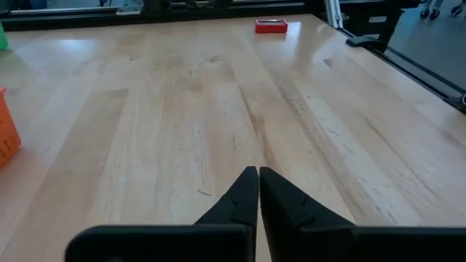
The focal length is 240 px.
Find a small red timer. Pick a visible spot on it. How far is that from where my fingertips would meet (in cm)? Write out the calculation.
Where the fingertips would meet: at (256, 175), depth ≈ 11.0 cm
Small red timer: at (275, 25), depth ≈ 44.6 cm
Forward = object depth - fingertip depth = 44.6 - 11.0 = 33.6 cm
Right of the fingertips ≈ 6.7 cm
Down from the fingertips ≈ -22.4 cm
Total distance = sqrt(forward^2 + right^2 + down^2) = sqrt(33.6^2 + 6.7^2 + (-22.4)^2) = 40.9 cm
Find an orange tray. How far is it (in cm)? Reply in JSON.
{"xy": [10, 141], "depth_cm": 20.7}
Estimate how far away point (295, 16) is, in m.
0.53
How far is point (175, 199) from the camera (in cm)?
17.7
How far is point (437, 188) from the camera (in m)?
0.18
